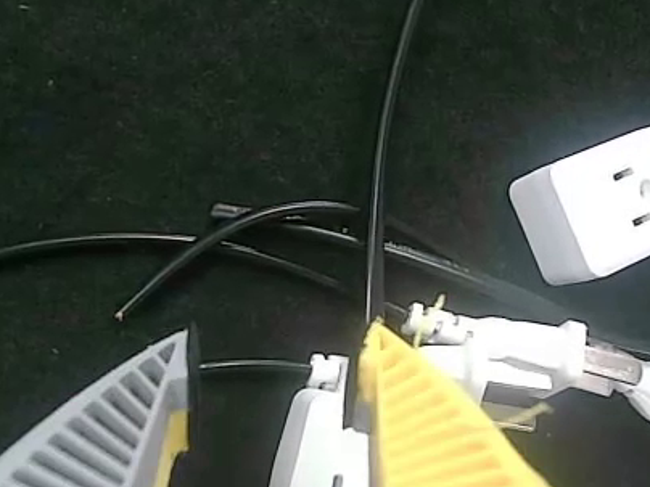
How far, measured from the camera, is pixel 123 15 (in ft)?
0.562

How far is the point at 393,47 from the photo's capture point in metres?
0.194

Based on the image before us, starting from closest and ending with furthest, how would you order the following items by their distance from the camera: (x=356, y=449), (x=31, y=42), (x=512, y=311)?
(x=356, y=449) → (x=31, y=42) → (x=512, y=311)

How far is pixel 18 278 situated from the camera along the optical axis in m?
0.150

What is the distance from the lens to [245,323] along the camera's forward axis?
0.164 m

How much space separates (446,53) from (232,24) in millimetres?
58

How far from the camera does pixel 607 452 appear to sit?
0.187 meters

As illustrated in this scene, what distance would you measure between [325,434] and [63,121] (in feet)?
0.293

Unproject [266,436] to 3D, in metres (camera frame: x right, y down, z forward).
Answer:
(-0.013, 0.042, 0.160)

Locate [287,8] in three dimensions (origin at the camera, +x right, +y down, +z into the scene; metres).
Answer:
(-0.010, -0.060, 0.186)

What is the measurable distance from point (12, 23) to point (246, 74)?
0.055 m

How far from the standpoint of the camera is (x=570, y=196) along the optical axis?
17.9cm

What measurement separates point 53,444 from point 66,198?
74 mm

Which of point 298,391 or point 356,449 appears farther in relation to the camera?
point 298,391

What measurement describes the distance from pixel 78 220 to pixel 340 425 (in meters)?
0.071

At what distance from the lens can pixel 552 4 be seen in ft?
0.706

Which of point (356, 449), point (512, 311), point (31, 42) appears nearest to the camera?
point (356, 449)

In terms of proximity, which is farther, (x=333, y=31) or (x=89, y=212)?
(x=333, y=31)

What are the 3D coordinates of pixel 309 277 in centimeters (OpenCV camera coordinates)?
(-0.4, 0.8, 17.0)

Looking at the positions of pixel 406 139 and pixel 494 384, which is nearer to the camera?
pixel 494 384

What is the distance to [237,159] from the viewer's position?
0.566 ft

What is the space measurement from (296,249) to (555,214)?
63 millimetres

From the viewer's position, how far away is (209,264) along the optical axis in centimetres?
16.4
